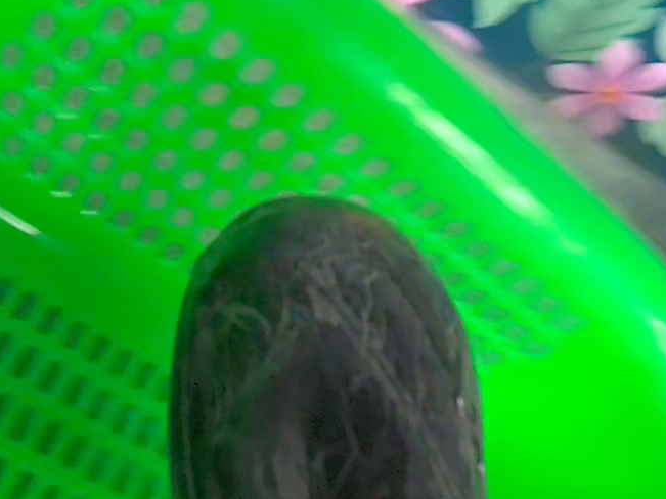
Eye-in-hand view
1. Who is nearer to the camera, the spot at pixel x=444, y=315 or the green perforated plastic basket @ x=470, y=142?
The spot at pixel x=444, y=315.
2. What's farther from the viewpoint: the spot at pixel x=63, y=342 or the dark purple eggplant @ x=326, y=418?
The spot at pixel x=63, y=342.
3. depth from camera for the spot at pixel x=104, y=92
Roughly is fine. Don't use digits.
Fifteen centimetres.
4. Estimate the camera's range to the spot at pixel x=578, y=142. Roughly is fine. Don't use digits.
Thirty-four centimetres.
